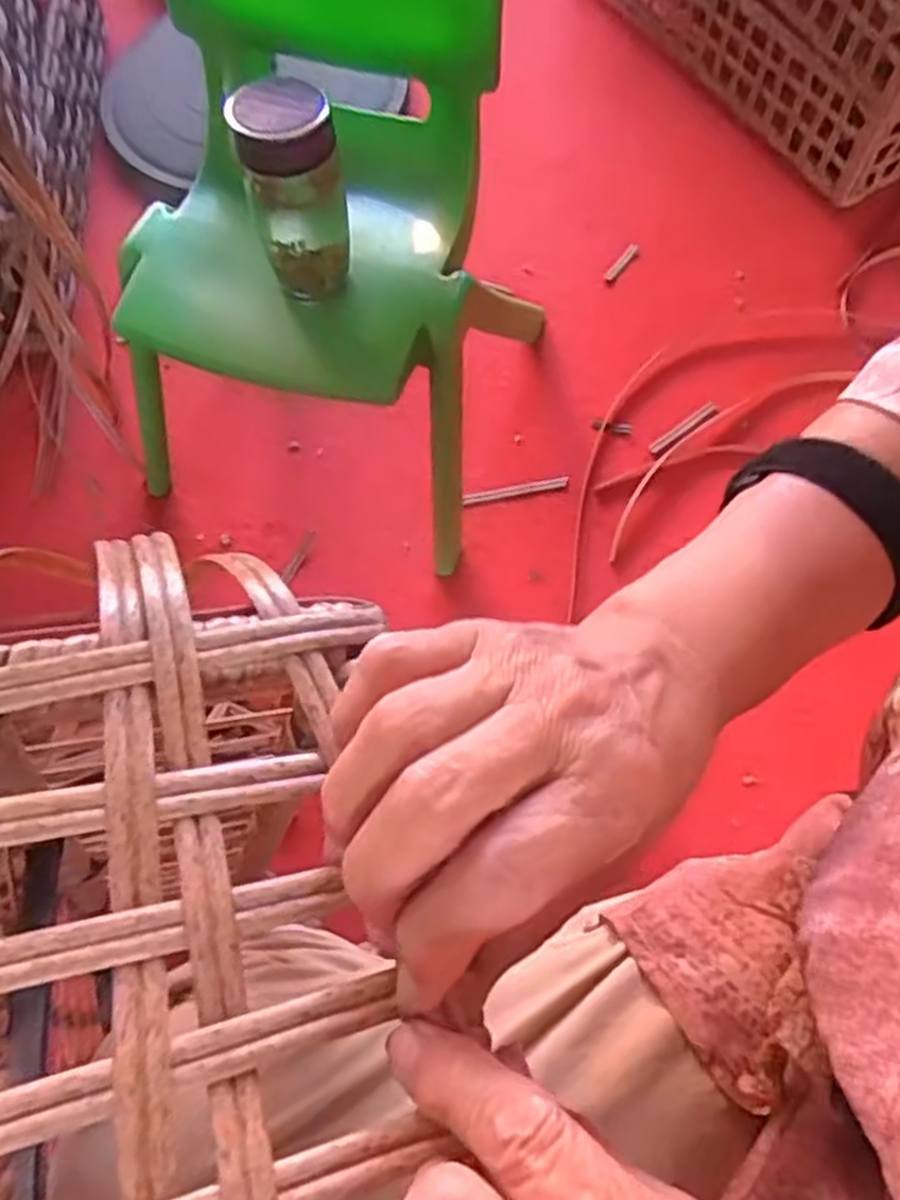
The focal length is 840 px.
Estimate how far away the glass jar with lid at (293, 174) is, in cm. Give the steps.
Opposite edges: (265, 76), (331, 299)
Physical span ~ 19.4 cm
Span in pixels = sqrt((331 - 265)**2 + (299 - 76)**2) = 233 px
Distance = focal length * physical span / span in pixels = 840 * 19.4 / 233 = 69.9 cm
